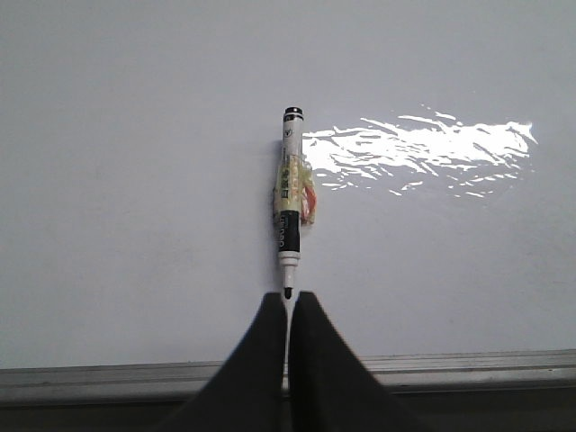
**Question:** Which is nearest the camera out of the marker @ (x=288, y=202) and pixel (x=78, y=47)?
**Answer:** marker @ (x=288, y=202)

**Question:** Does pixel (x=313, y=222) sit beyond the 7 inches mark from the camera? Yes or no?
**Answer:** yes

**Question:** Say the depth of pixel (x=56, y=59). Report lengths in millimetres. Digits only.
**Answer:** 368

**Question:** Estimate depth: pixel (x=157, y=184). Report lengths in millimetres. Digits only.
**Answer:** 328

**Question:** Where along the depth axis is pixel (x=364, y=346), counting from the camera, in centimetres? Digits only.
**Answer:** 28.8

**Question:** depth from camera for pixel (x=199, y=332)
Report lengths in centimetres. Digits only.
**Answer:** 28.8

